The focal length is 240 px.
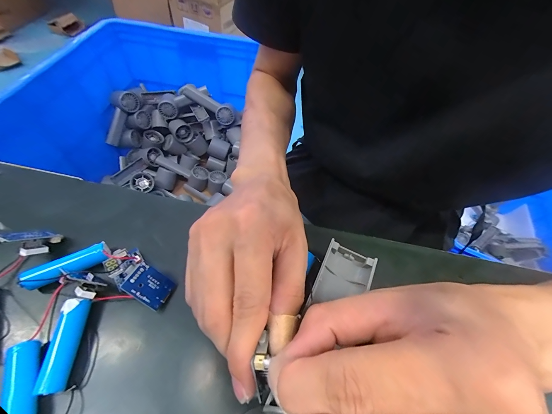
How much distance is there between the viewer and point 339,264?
17.8 centimetres

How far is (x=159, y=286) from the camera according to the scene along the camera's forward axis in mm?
169

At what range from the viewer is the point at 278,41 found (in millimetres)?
259

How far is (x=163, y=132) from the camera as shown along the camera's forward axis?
0.74 m

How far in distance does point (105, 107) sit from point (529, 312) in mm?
869

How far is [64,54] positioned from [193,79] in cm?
28.7

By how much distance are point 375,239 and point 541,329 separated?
11.0 cm

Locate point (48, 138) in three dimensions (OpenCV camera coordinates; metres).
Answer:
(-0.559, -0.168, 0.587)

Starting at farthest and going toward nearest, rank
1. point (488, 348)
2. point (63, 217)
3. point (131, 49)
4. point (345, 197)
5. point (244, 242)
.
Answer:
1. point (131, 49)
2. point (345, 197)
3. point (63, 217)
4. point (244, 242)
5. point (488, 348)

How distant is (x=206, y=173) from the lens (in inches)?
28.94

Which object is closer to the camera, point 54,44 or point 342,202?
point 342,202

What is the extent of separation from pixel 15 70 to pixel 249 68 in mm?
1899

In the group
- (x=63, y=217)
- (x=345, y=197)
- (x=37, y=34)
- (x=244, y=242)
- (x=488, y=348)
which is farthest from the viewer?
(x=37, y=34)

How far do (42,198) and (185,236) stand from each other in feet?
0.52

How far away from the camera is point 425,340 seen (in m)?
0.08

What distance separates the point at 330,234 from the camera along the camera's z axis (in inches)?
8.46

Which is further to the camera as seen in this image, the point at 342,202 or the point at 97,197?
the point at 342,202

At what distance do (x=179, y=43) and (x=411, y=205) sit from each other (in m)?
0.71

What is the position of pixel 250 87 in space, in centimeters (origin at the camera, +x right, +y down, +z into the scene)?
(-3.4, -15.9, 32.0)

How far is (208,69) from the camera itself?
0.68m

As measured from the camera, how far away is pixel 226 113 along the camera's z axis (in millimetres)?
689

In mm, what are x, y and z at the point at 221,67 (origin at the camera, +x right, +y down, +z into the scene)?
(-155, -400, 685)

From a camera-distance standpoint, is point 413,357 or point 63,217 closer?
point 413,357
